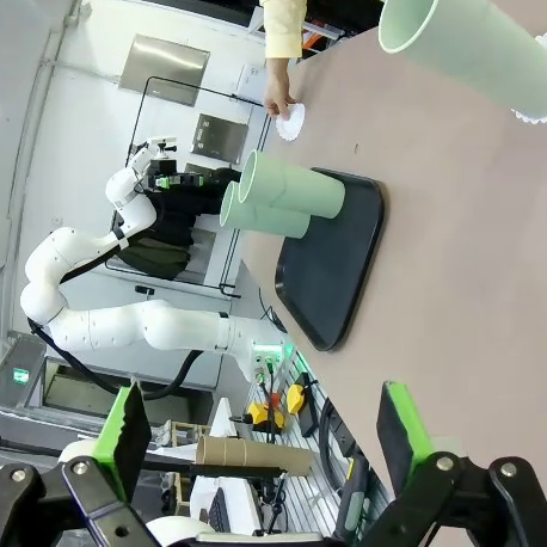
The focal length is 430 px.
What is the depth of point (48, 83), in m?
3.827
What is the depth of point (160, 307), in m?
1.098
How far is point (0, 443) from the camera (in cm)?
69.3
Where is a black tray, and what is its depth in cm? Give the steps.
Position in the image: (323, 269)
Edge pixels: (302, 330), (353, 176)
Apparent span = √((353 − 302)² + (330 − 176)²) = 162 px
Actual span ≈ 26.3 cm
Distance from the camera = focal length × actual span ÷ apparent span = 430 × 26.3 ÷ 162 = 69.8 cm
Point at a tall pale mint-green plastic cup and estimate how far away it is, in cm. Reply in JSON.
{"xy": [438, 22], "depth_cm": 24.2}
